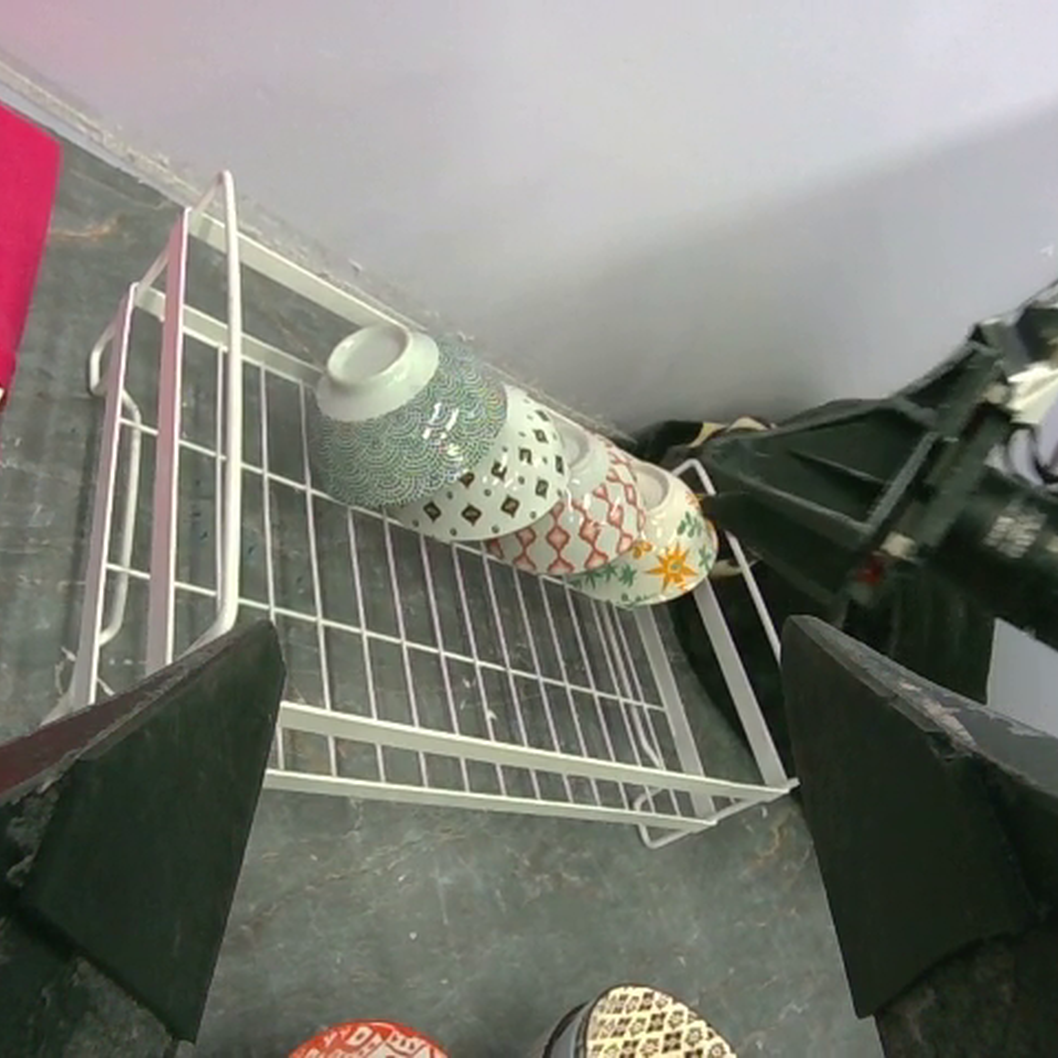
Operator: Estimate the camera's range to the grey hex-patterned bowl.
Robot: Approximately 43.6 centimetres
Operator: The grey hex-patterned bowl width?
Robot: Approximately 9.3 centimetres
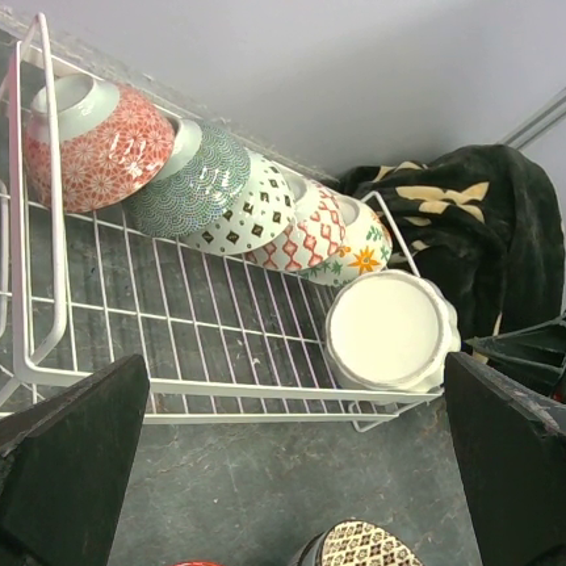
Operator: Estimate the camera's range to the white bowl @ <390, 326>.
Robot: Approximately 49.2 centimetres
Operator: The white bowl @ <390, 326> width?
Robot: Approximately 12.5 centimetres
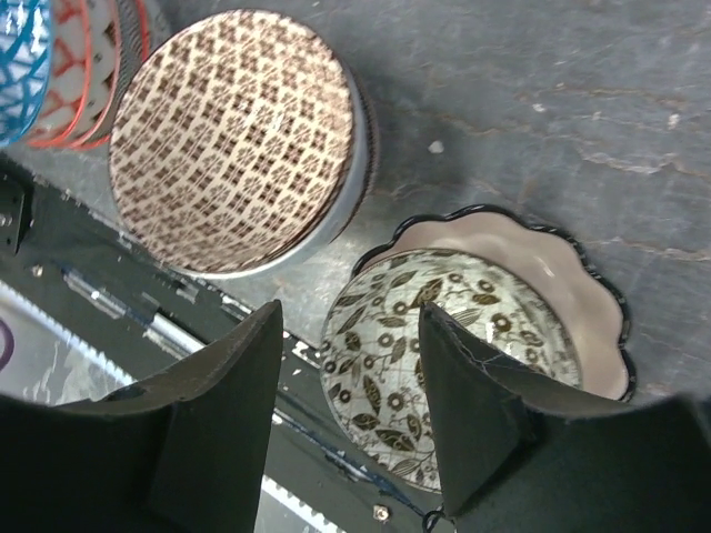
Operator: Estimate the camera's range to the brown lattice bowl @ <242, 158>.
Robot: Approximately 23.1 centimetres
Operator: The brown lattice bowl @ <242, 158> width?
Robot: Approximately 11.3 centimetres
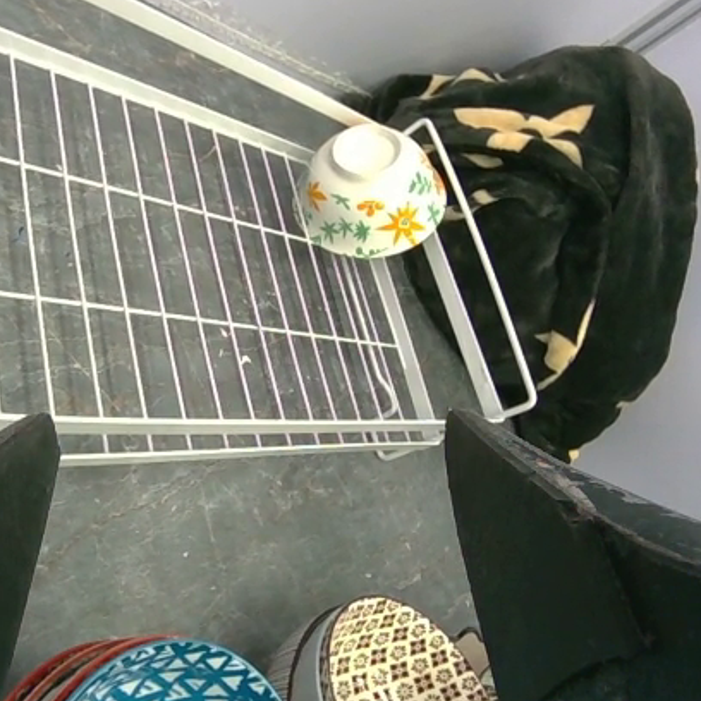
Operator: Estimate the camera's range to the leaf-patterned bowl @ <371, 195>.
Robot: Approximately 49.2 centimetres
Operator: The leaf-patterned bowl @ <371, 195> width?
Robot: Approximately 10.8 centimetres
